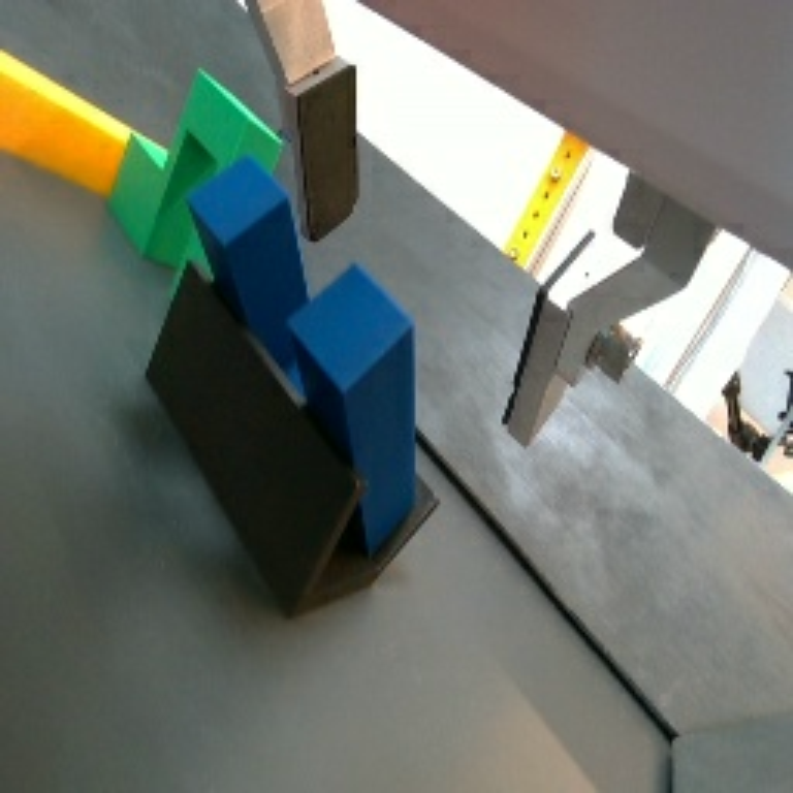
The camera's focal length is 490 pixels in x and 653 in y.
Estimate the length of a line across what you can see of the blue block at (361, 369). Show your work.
Real size ≈ 9.8 cm
Edges: (340, 279), (397, 524)
Size in the image = √((397 - 340)² + (524 - 279)²) = 252 px
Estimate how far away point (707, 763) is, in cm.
26.7
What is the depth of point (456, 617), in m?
0.253
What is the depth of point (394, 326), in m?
0.155
